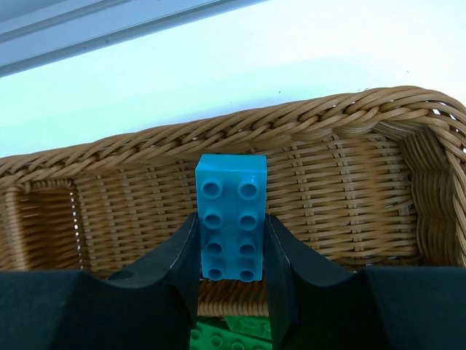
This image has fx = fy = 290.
I'm wondering whether the blue brick is less wide than 0.01 m.
No
Tell me the actual length of the blue brick. [metres] Round it. Number only.
0.06
If I'm looking through this camera, how far away is the wicker tray? [metres] Round it. Number only.
0.14
Taking depth into account, what's the distance between the wicker tray at pixel (306, 117) and the blue brick at pixel (231, 192)? [metres] Round it. Number only.
0.05
